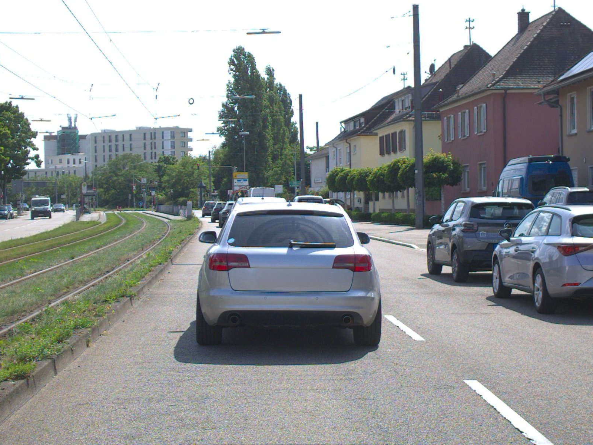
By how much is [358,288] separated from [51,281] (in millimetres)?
11704

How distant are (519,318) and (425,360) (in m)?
4.73

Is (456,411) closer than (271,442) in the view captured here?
No

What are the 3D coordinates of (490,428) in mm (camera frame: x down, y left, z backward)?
(1374, -1301, -8532)

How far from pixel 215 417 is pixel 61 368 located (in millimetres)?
2283

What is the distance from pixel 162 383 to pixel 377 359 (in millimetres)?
2484

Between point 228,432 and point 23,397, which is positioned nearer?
point 228,432

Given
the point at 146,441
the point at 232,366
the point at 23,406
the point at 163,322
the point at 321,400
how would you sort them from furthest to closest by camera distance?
the point at 163,322 > the point at 232,366 > the point at 321,400 > the point at 23,406 > the point at 146,441

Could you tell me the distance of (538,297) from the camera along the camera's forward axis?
19871 millimetres

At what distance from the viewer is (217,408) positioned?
9181 millimetres

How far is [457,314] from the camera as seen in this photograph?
17136mm

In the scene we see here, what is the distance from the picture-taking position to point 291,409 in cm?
925

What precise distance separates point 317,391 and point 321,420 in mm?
1208

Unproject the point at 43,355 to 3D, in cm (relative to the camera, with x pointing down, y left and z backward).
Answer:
(110, 211, -1057)

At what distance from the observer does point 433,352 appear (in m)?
12.7

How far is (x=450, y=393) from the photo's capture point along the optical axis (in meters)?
10.0

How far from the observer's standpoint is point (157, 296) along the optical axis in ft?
63.5

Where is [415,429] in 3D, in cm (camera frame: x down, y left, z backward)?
(137, -79, -844)

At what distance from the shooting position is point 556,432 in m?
8.38

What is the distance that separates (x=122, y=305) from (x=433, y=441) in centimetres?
876

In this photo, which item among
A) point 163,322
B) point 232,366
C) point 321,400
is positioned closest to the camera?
point 321,400

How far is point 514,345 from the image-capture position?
1349 centimetres
